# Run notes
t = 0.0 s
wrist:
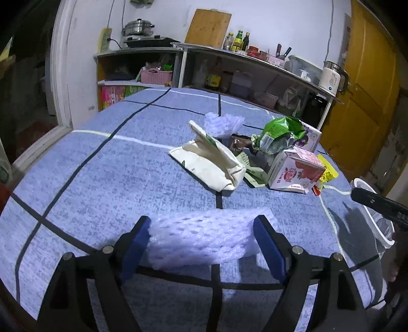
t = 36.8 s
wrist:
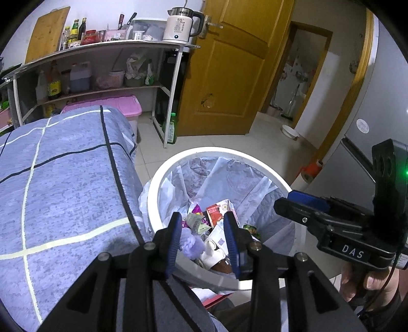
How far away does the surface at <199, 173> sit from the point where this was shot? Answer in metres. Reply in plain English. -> Close to 0.305m.
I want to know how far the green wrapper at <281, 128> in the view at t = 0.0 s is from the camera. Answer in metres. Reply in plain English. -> The depth is 0.167m.
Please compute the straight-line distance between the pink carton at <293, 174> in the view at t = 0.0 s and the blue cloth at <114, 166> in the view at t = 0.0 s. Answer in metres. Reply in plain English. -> Close to 0.210m.
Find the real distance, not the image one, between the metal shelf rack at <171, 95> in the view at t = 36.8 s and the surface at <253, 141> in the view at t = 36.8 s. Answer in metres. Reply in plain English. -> Approximately 1.017m.
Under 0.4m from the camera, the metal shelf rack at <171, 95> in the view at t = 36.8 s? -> No
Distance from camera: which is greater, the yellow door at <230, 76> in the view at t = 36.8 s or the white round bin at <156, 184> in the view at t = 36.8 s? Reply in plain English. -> My answer is the yellow door.
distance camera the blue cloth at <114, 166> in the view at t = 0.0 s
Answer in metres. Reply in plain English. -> Roughly 0.159m.
